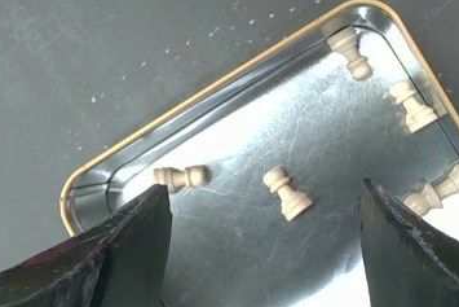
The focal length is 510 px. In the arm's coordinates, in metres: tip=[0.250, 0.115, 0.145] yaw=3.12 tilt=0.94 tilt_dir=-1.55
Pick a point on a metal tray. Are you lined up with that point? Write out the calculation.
Metal tray: at (259, 284)
Going straight down, the gripper lands at: (283, 181)
Offset right in the image ≈ -0.014 m
Offset up in the image ≈ -0.057 m
Image right, in the arm's axes = (cos(yaw), sin(yaw)) = (cos(3.12), sin(3.12)) = (-1.000, 0.022)
Image up, in the arm's axes = (-sin(yaw), cos(yaw)) = (-0.022, -1.000)
Move = offset right * image right + offset up * image up = -0.014 * (-1.000, 0.022) + (-0.057) * (-0.022, -1.000) = (0.015, 0.057) m
Target = tip + move = (0.250, 0.115) + (0.015, 0.057) = (0.265, 0.172) m
Distance to move = sqrt(0.015^2 + 0.057^2) = 0.059 m
Lined up (within 0.02 m)? 0.059 >= 0.02, so no
